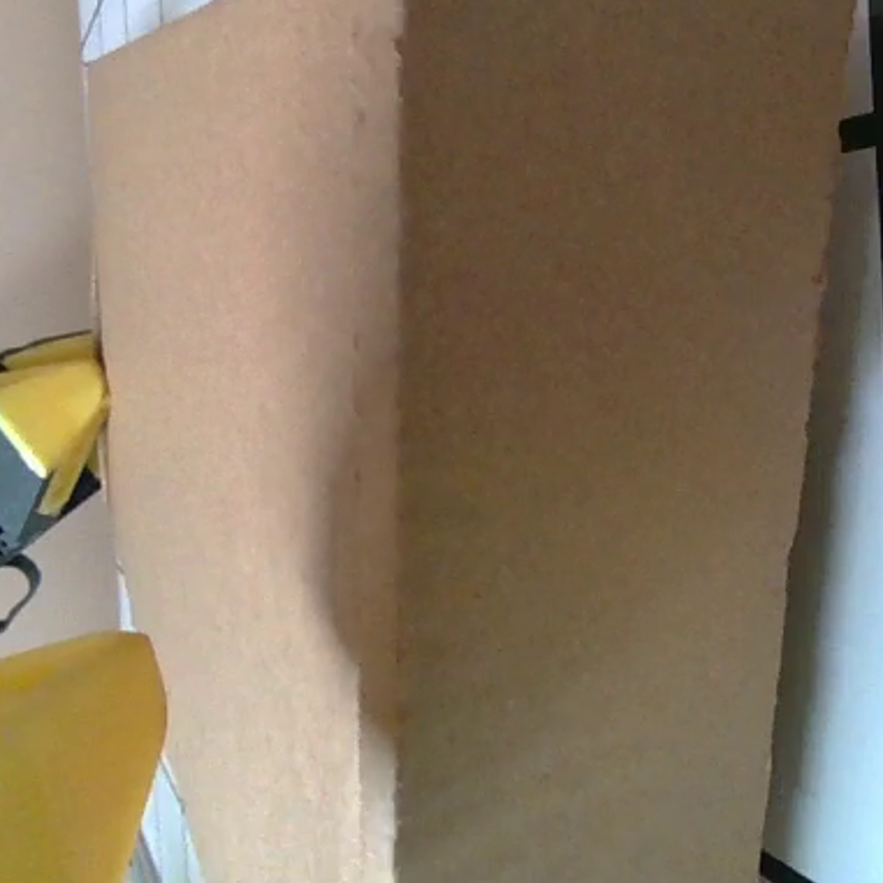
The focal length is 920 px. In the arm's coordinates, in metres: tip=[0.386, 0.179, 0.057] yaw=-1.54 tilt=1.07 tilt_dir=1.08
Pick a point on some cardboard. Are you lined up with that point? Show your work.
Cardboard: pixel (464, 200)
Spot straight below the gripper: (543, 676)
Gap right in the image: about 0.010 m, after correcting for the viewing angle (in raw pixels, the point is left of the landing spot)
Gap up in the image: about 0.047 m
Image right, in the arm's axes = (cos(yaw), sin(yaw)) = (cos(-1.54), sin(-1.54)) = (0.031, -1.000)
Image up, in the arm's axes = (-sin(yaw), cos(yaw)) = (1.000, 0.031)
Move = gap right * image right + gap up * image up = 0.010 * (0.031, -1.000) + 0.047 * (1.000, 0.031) = (0.047, -0.009) m
Goal = tip + move = (0.386, 0.179) + (0.047, -0.009) = (0.433, 0.170) m
Distance to move = sqrt(0.047^2 + (-0.009)^2) = 0.048 m
Lined up (within 0.02 m)? 0.048 >= 0.02, so no
